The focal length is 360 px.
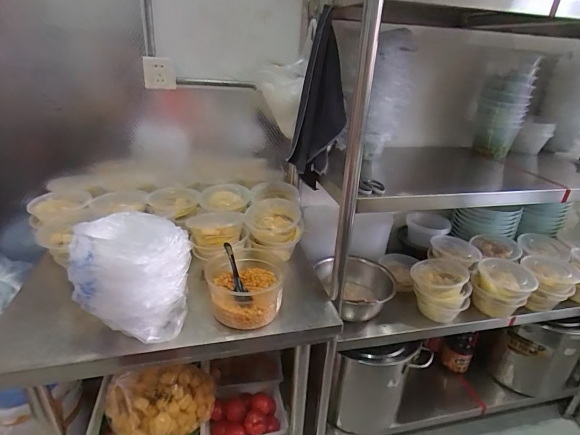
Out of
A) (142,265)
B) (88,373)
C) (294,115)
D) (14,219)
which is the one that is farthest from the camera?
(14,219)

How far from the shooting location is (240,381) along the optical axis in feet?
4.566

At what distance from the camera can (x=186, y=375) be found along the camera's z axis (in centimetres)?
112.8

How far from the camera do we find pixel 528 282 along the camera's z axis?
3.777 ft

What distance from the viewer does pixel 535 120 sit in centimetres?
150.5

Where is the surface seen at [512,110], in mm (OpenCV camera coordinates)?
(833, -401, 1358)

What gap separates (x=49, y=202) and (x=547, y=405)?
86.49 inches

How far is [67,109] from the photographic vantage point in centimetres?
135.6

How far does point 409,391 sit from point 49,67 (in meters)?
1.861

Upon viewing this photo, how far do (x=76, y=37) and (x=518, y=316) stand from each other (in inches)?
72.05

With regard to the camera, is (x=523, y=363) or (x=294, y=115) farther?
(x=523, y=363)

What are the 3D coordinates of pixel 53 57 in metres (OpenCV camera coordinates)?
(-0.850, -0.575, 1.304)

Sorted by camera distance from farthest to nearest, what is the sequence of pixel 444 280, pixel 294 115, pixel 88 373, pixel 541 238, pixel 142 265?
pixel 541 238, pixel 444 280, pixel 294 115, pixel 88 373, pixel 142 265

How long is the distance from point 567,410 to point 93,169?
90.09 inches

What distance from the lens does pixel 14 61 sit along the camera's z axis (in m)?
1.298

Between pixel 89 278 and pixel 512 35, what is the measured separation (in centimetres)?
161.7

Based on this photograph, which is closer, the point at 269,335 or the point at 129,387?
the point at 269,335

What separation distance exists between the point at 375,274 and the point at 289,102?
2.113 ft

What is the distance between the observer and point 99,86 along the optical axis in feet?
4.378

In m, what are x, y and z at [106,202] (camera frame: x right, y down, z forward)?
(-0.568, -0.046, 1.121)

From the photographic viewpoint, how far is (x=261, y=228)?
110.1 cm

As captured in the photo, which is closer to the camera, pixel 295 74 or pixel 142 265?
pixel 142 265

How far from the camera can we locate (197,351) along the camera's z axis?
2.747 feet
